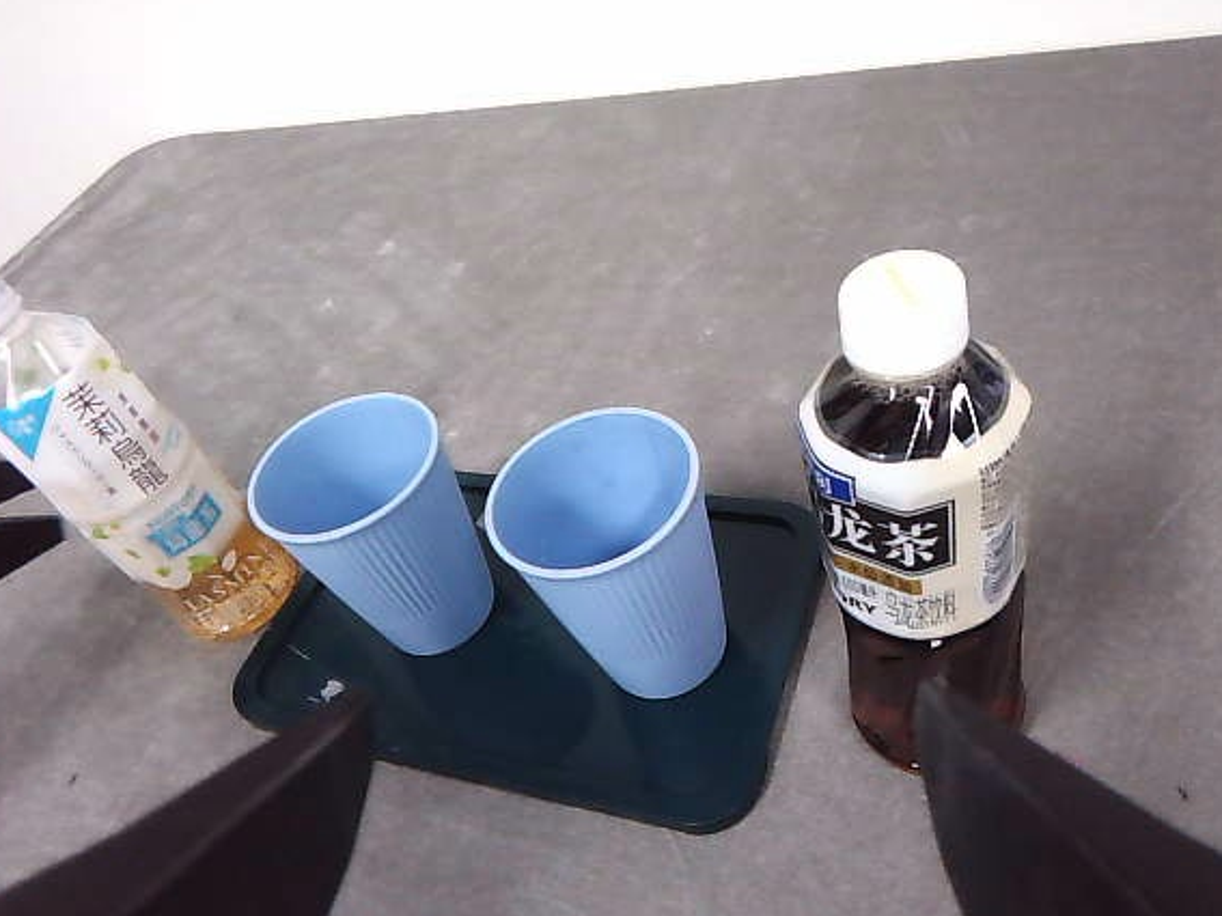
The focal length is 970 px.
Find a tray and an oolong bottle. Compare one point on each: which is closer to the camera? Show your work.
Tray: pixel (565, 727), depth ≈ 41.1 cm
Oolong bottle: pixel (921, 509), depth ≈ 25.1 cm
Comparison: 25.1 < 41.1
Answer: oolong bottle
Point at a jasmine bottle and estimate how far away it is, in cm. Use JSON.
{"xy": [119, 501], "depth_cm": 42.4}
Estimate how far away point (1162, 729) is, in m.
0.355
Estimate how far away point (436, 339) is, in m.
0.627
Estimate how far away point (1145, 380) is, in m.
0.462
